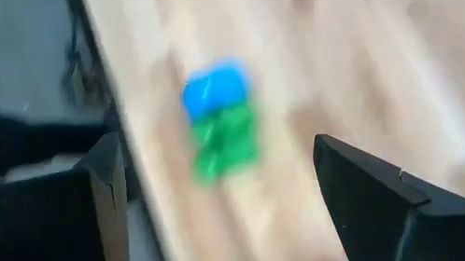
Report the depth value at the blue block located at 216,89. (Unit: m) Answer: 0.283
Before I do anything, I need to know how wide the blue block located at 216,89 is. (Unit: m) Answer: 0.037
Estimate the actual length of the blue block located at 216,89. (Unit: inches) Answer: 2.7
